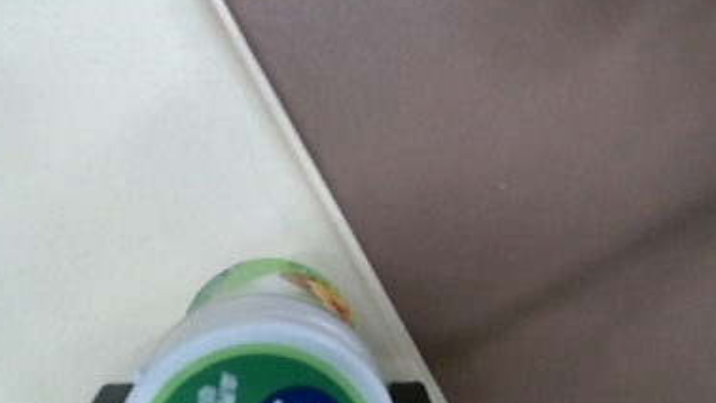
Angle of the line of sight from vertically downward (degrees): 7
